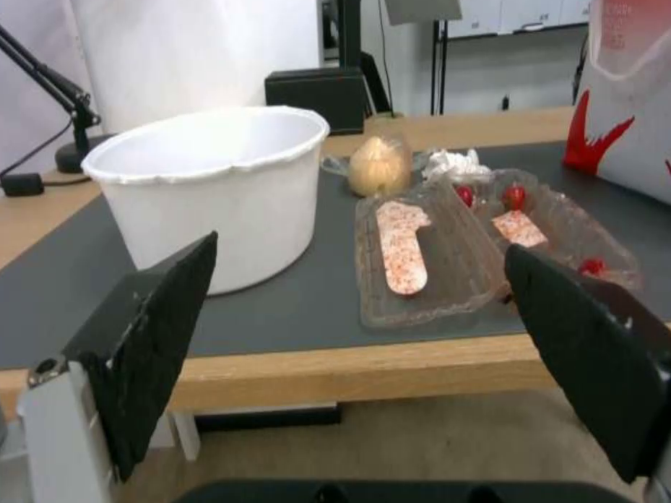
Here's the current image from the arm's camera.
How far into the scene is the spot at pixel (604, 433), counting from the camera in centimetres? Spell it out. eight centimetres
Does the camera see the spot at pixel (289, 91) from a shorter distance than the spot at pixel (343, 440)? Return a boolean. true
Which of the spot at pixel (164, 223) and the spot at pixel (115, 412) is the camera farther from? the spot at pixel (164, 223)
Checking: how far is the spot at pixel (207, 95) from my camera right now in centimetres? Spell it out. eighty-three centimetres
